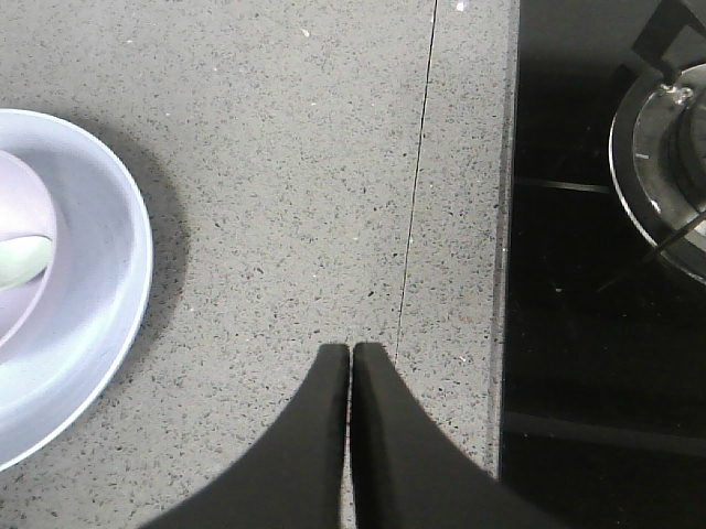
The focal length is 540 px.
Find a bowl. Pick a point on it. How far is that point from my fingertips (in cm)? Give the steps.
Where the fingertips would meet: at (354, 382), depth ≈ 12.0 cm
Bowl: at (72, 342), depth ≈ 31.4 cm
Ahead = object depth - fingertip depth = 31.4 - 12.0 = 19.4 cm
Right of the fingertips ≈ -16.2 cm
Down from the fingertips ≈ 2.4 cm
Total distance = √(ahead² + right² + down²) = √(19.4² + (-16.2)² + 2.4²) = 25.4 cm
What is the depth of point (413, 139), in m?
0.36
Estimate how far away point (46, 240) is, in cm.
32.4
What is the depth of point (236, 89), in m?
0.39
